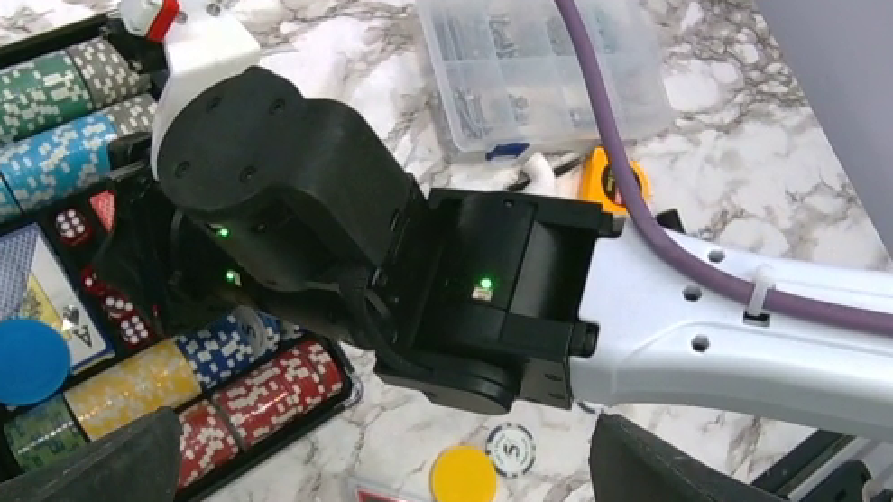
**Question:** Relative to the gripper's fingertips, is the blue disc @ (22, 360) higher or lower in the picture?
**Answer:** higher

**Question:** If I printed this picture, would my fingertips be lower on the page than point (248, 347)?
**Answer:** yes

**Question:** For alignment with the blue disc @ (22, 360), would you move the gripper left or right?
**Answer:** left

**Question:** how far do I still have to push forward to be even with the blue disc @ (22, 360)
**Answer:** 16.6 cm

